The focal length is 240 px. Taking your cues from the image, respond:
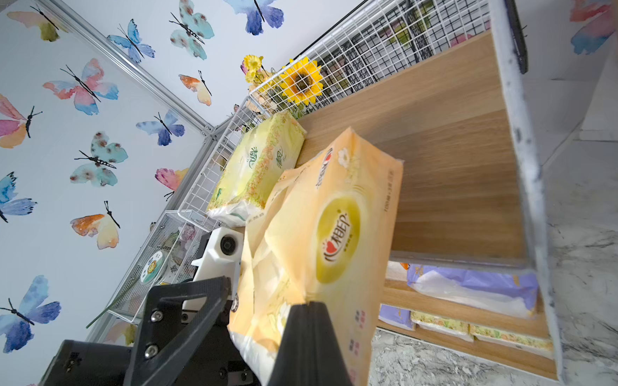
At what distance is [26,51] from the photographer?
21.16 inches

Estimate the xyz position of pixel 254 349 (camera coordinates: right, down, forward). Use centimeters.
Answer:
(-2.3, 6.1, 9.9)

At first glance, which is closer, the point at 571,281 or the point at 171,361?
the point at 171,361

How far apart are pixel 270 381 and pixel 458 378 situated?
508mm

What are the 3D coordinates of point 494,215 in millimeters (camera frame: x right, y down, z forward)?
(98, 11, 129)

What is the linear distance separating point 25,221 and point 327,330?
79.1 centimetres

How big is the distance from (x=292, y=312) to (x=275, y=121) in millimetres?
218

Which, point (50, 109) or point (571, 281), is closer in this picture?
point (571, 281)

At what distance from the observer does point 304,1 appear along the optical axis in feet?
1.49

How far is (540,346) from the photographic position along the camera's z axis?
33.6 centimetres

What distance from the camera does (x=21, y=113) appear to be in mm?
529

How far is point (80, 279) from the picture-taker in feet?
1.88

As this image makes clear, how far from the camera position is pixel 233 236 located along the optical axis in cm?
23.5

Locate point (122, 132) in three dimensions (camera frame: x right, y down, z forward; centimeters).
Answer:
(-55.0, -16.7, 66.8)

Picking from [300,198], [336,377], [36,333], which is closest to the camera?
[336,377]

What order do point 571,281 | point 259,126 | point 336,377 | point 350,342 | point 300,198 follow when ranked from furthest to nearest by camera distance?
point 571,281 → point 259,126 → point 300,198 → point 350,342 → point 336,377

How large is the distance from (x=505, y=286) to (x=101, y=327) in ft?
2.53

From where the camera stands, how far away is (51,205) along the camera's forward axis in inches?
21.73

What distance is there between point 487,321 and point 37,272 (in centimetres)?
84.6

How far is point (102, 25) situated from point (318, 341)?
892mm

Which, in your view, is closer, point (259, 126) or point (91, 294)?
point (259, 126)

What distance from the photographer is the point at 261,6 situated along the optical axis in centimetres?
47.9

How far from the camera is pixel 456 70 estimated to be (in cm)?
20.0
